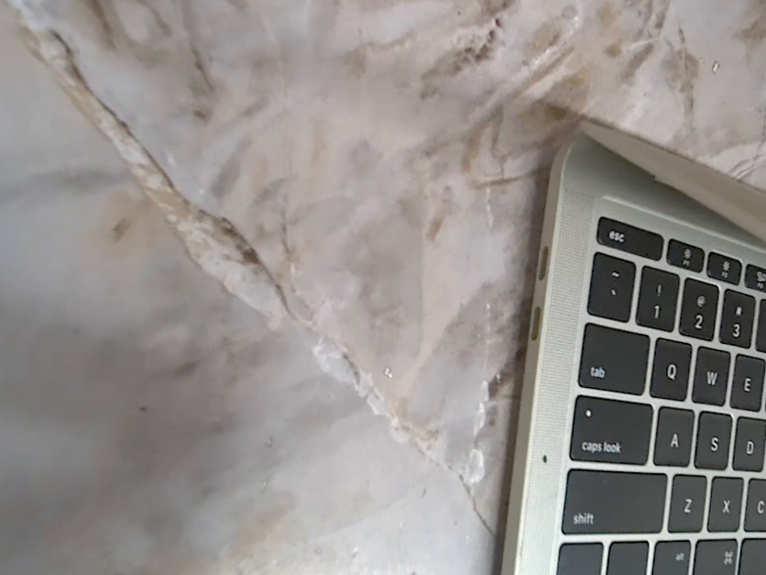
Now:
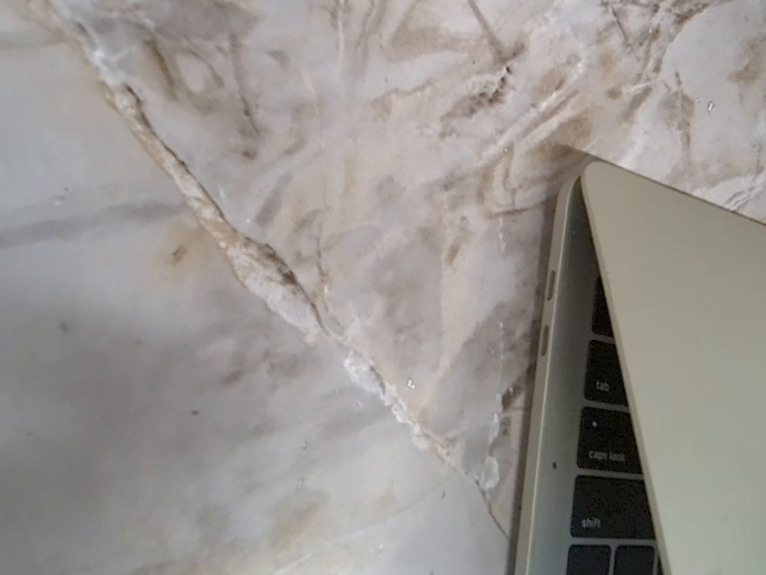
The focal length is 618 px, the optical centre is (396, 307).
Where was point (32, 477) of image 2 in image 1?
out of view
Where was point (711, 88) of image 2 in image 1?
[717, 47]
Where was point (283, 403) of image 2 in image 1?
[244, 397]
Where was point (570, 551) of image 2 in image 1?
[561, 549]
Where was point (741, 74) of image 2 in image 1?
[749, 32]
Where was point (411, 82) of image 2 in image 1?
[389, 34]
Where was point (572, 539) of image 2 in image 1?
[563, 537]
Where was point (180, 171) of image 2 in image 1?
[120, 133]
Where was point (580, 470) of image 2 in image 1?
[572, 463]
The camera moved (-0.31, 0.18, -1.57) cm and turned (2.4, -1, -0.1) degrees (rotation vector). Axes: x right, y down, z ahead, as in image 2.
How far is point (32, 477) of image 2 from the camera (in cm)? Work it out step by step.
In image 1: out of view, so can't triangulate
Depth by eye ≈ 12.3 cm
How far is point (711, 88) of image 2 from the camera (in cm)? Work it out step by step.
In image 1: (717, 47)
Lens distortion: small, but non-square pixels can throw off triangulation
Depth by eye ≈ 22.2 cm
